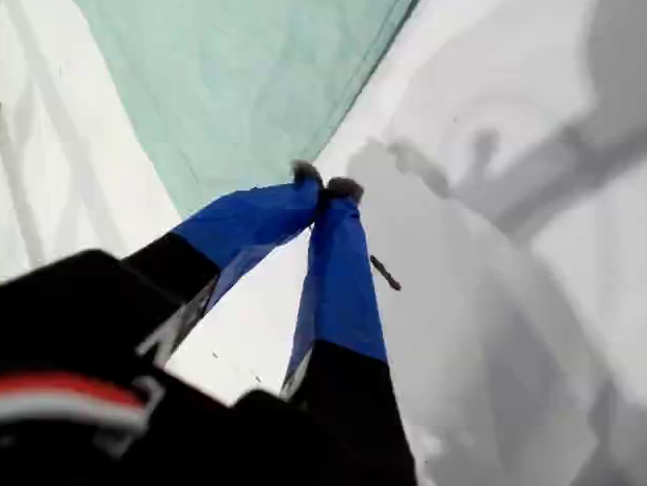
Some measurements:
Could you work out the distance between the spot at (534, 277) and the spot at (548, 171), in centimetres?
Looks like 3.6 cm.
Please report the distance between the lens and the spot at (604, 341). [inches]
The camera is 6.4 in from the spot at (604, 341).
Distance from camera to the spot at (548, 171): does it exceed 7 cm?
yes
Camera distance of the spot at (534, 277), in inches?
The camera is 6.9 in from the spot at (534, 277).
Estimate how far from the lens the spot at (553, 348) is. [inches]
6.9 in from the camera.
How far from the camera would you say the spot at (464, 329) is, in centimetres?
19.6 cm.
